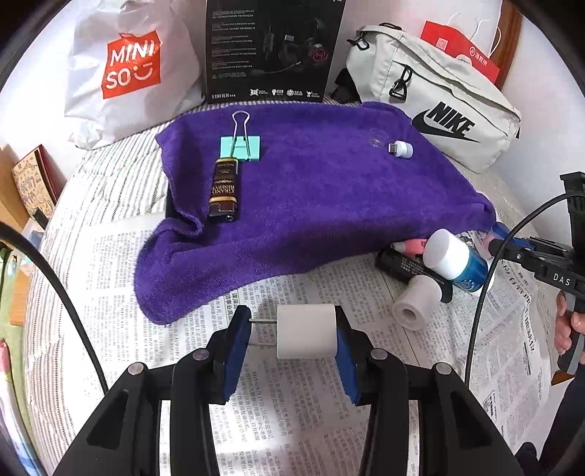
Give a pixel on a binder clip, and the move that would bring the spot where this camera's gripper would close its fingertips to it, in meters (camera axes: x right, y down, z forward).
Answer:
[241, 147], offset (-0.049, -0.145, 0.079)

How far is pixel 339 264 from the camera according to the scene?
0.558ft

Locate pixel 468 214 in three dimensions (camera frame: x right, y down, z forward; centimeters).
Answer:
(19.1, -4.3, 18.1)

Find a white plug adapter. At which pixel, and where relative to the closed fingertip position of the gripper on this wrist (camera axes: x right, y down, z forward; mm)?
[306,331], offset (8, 2, -30)

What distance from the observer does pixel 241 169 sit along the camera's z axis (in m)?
0.209

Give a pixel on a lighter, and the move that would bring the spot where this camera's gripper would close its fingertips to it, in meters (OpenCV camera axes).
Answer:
(224, 190), offset (-0.054, -0.088, 0.047)

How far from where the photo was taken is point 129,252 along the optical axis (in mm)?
152

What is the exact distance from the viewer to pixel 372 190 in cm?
21.5

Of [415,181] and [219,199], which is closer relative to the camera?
[219,199]

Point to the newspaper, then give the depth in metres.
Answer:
[293,421], 0.106 metres

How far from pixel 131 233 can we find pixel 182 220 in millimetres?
67

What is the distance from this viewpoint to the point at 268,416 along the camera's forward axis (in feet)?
0.351

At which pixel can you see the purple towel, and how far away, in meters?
[311, 190], 0.203 meters

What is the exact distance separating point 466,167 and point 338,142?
0.298 m

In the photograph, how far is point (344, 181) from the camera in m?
0.217

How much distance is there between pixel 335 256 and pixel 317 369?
0.262ft

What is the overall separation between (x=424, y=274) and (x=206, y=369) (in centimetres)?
17.1

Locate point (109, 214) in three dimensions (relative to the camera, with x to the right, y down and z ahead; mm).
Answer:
(-184, -40, 174)

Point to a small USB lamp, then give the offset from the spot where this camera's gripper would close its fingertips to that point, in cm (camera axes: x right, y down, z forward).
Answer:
(400, 148), offset (14.9, -17.5, 11.8)

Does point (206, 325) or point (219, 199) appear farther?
point (219, 199)

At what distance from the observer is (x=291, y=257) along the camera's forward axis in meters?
0.142

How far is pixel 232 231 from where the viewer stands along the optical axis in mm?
170

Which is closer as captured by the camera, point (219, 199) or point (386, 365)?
point (386, 365)
